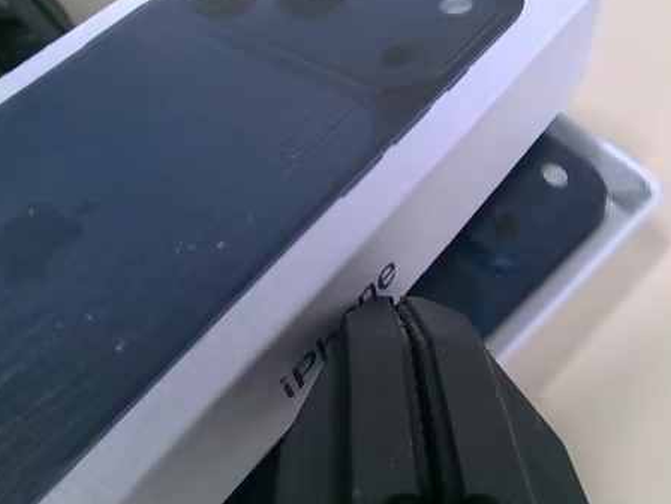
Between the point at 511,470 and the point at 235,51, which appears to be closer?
the point at 511,470

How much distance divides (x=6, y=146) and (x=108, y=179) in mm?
26

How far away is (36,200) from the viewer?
0.103m

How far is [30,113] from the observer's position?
118 millimetres

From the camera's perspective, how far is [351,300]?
9.3 cm

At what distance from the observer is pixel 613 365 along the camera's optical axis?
140 millimetres

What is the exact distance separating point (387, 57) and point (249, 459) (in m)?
0.075

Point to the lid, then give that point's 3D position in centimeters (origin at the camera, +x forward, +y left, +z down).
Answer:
(158, 218), at (9.6, 2.8, -0.5)

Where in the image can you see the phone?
[533,212]

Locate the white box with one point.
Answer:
[616,203]

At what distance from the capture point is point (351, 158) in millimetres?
97

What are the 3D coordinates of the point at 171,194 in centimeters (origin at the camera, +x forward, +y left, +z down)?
(9.9, 2.7, -0.9)

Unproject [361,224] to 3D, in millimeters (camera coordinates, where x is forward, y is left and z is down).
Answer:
(89, -4, -4)

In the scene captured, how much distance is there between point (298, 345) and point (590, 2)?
8.7 centimetres

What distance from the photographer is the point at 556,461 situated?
0.062m

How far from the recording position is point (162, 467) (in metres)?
0.075

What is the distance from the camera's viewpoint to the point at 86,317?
3.42 inches

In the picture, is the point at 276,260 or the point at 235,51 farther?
the point at 235,51

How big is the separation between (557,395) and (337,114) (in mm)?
83
